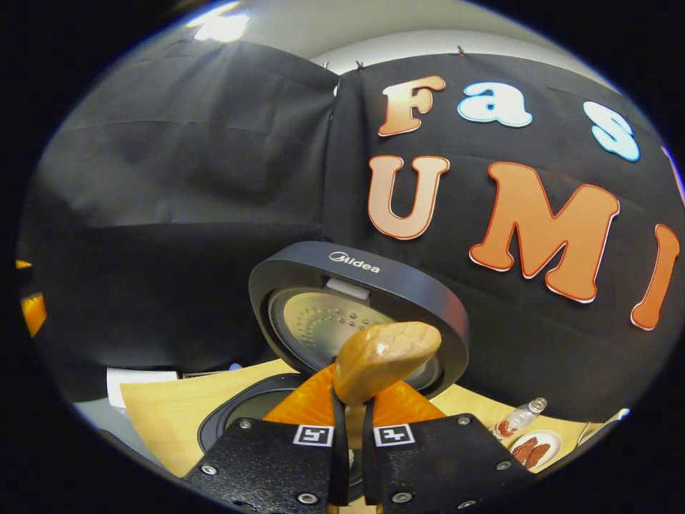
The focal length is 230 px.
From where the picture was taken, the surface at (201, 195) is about 78 cm away.
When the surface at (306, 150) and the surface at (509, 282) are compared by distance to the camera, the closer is the surface at (509, 282).
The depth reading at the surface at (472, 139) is 51 cm.
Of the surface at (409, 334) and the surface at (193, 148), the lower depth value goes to the surface at (409, 334).
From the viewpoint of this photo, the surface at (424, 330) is 8 cm away.
